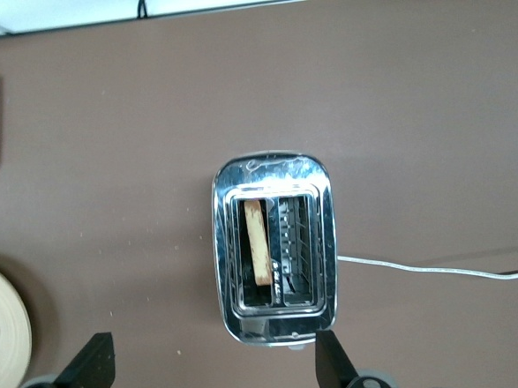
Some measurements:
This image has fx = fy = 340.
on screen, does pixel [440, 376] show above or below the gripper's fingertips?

below

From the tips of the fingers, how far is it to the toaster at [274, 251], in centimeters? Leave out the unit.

27.6

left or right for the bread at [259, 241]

right

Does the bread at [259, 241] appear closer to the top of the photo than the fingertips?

yes

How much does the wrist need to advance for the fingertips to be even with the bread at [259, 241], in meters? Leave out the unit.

0.274

